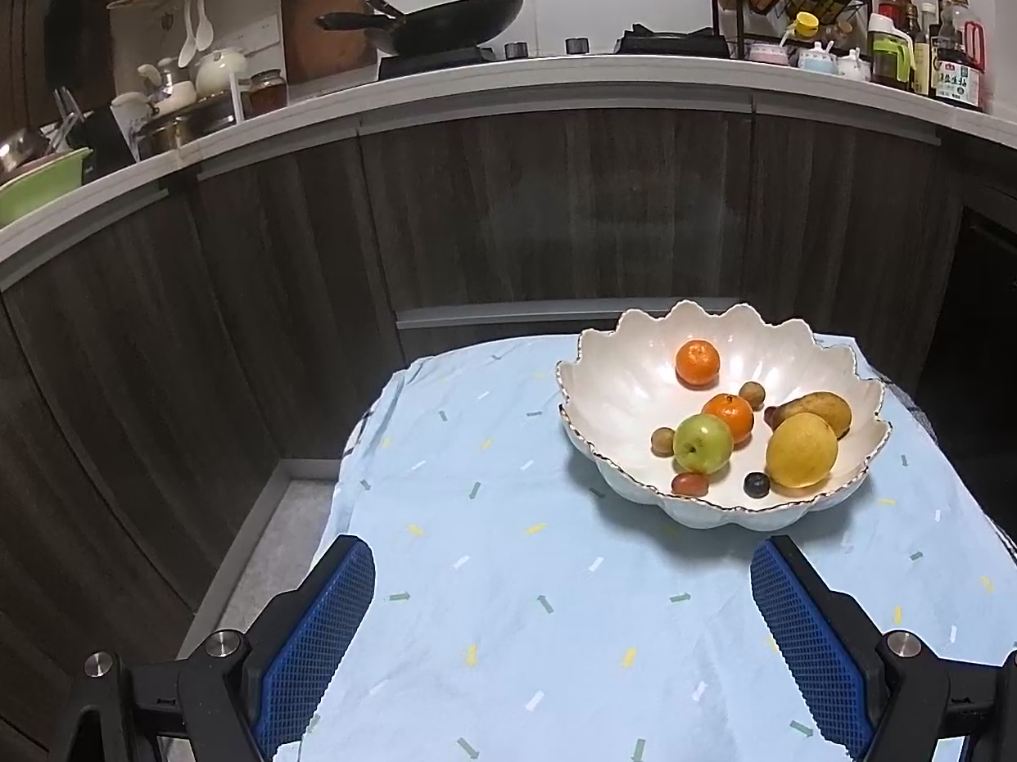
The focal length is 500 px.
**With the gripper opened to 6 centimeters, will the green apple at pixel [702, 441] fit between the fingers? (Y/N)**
Y.

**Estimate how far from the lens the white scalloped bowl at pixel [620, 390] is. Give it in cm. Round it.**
48 centimeters, roughly.

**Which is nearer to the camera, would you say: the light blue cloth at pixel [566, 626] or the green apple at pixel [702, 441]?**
The light blue cloth is nearer.

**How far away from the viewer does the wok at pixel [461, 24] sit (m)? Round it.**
The depth is 0.71 meters.

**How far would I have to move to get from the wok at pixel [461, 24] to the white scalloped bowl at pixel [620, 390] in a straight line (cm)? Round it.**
The distance is about 75 centimeters.

